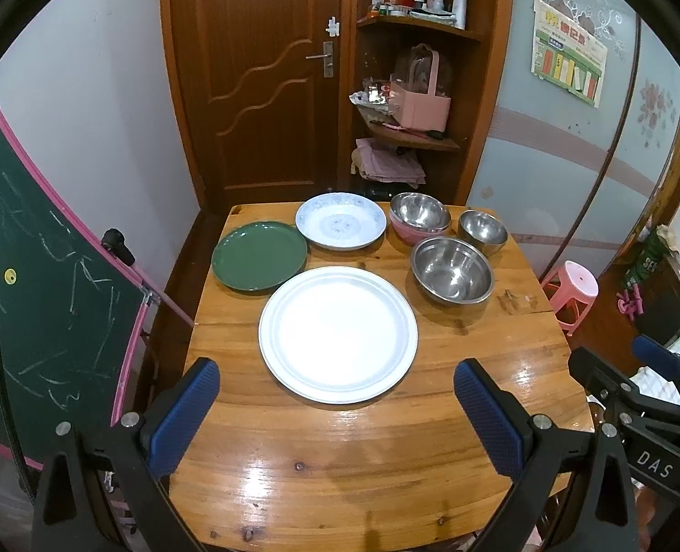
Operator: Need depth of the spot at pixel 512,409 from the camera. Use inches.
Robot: Roughly 2.7in.
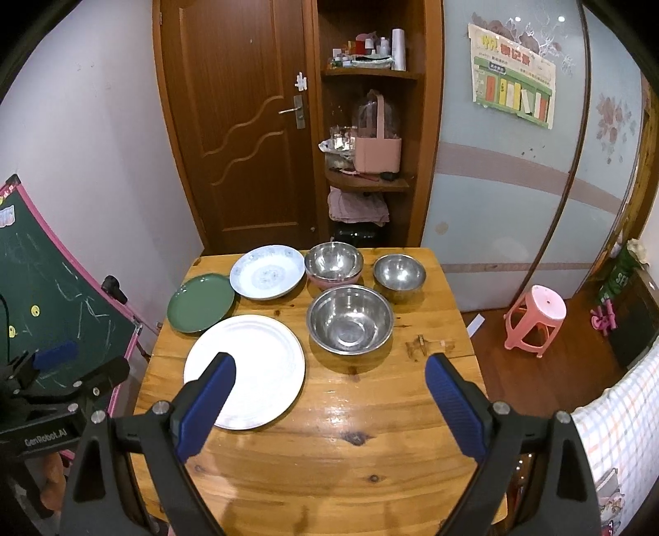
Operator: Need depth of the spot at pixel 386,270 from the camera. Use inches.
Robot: Roughly 19.9in.
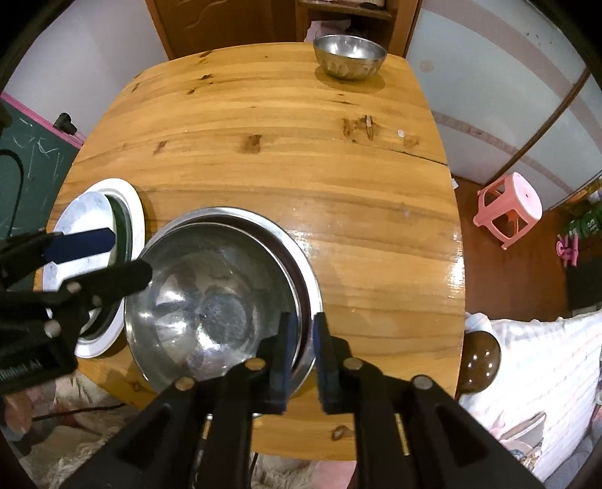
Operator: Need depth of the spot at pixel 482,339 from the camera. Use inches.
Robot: Roughly 10.2in.
